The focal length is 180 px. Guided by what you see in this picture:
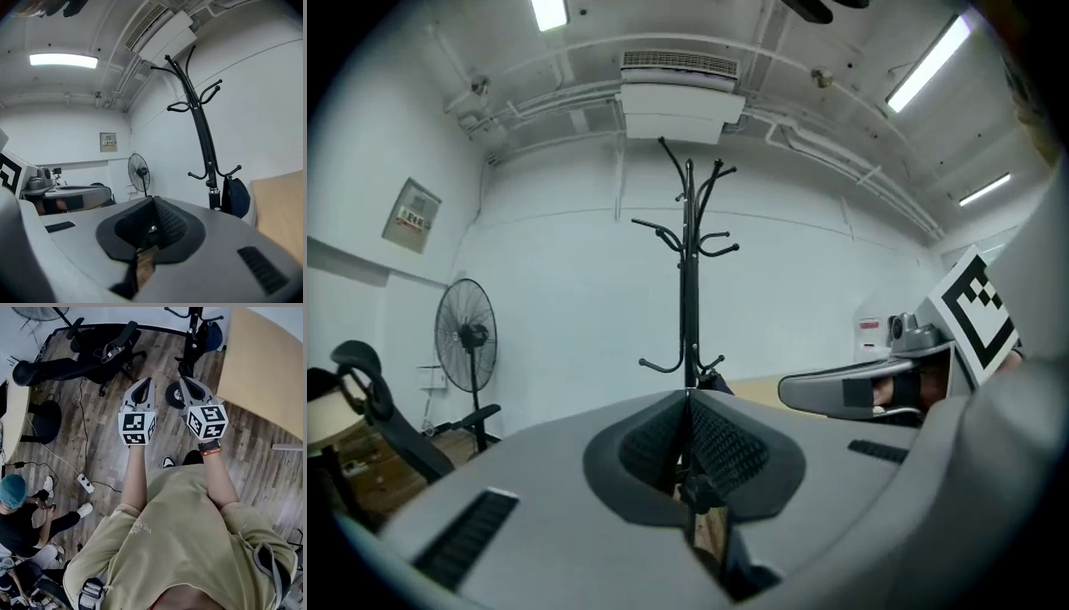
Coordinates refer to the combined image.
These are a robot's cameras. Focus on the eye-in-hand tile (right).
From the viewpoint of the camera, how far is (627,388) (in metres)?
1.26

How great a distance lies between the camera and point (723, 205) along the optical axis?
5.456 feet

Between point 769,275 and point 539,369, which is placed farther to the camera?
point 769,275

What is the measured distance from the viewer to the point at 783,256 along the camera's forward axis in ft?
5.53

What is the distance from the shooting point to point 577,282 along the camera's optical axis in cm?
132.4

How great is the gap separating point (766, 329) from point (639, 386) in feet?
3.85

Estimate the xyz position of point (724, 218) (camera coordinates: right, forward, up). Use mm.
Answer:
(340, 1640, 816)

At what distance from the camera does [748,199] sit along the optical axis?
1.73 meters

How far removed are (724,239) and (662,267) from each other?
0.64m

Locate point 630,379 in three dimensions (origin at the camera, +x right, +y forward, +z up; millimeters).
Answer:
(-441, 1273, -589)

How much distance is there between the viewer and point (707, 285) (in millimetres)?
1502

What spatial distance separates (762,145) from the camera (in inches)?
73.36

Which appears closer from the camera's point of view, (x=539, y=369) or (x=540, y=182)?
(x=539, y=369)

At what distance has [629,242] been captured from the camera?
1.46m

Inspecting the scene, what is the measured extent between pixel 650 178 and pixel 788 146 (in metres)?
1.64

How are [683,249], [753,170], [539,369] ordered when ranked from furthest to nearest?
[753,170], [539,369], [683,249]

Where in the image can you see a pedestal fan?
[468, 338]

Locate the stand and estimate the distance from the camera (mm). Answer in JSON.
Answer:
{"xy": [690, 275], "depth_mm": 509}

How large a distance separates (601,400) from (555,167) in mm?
2414
